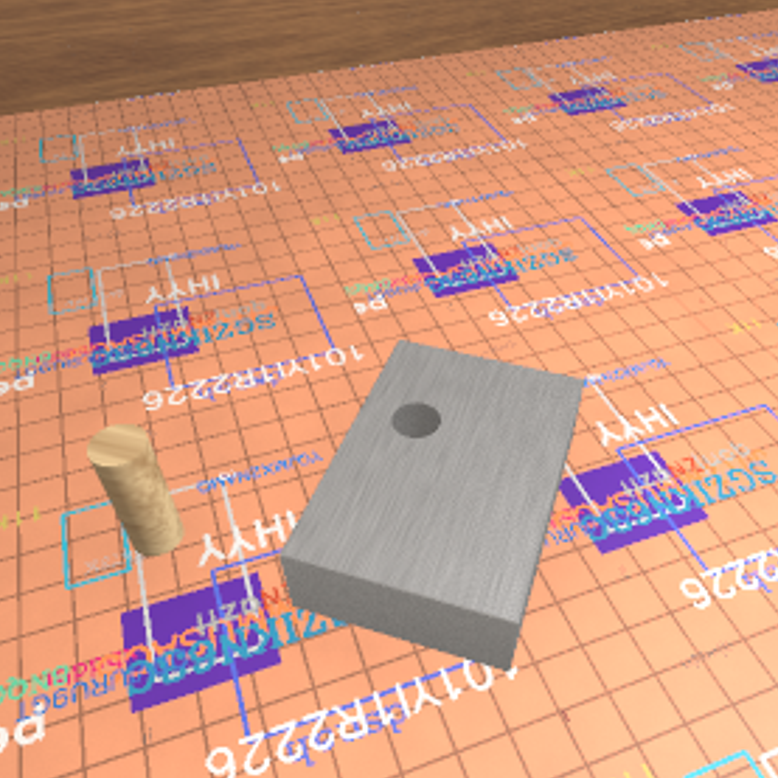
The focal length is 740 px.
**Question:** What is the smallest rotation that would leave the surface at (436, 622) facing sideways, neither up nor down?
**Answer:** 0°

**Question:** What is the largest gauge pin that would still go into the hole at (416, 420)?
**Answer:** 0.8 inches

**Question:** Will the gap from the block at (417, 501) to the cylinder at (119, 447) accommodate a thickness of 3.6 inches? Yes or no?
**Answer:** No

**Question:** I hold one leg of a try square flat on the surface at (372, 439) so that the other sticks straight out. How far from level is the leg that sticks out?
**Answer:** 90°

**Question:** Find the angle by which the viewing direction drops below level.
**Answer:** 43°

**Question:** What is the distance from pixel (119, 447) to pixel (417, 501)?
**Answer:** 4.2 inches

